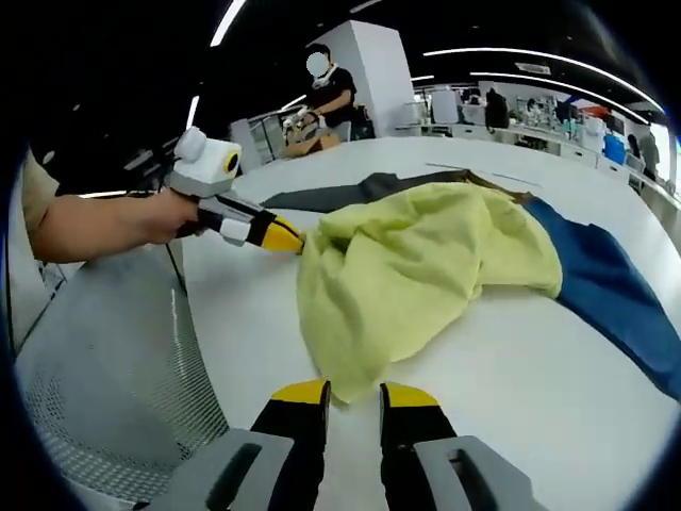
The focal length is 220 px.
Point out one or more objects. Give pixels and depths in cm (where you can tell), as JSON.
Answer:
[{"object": "person", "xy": [332, 94]}, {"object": "yellow-green garment", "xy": [415, 266], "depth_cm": 15.7}, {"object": "blue garment", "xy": [607, 287]}, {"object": "grey mesh chair", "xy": [106, 362]}]

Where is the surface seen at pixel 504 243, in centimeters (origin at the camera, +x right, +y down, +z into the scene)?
(15.9, -3.3, 18.9)

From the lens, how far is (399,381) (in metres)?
0.121

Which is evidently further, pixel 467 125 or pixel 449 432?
pixel 467 125

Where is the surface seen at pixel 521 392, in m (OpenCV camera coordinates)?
(0.100, 0.068, 0.089)

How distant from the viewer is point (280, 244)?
0.794 ft

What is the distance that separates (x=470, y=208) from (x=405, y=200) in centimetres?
12.2

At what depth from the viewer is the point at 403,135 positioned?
2.482m

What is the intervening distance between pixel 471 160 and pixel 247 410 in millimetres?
668

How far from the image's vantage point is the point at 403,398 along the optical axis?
3.55 inches

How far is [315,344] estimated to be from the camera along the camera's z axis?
0.503 feet

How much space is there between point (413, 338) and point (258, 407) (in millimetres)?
113

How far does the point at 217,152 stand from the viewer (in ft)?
0.610

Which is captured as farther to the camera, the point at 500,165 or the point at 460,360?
the point at 500,165

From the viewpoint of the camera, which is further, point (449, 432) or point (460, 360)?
point (460, 360)

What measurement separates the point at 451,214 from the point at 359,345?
0.129 meters

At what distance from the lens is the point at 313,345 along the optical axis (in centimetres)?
15.4

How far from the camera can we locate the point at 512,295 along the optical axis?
0.142 m
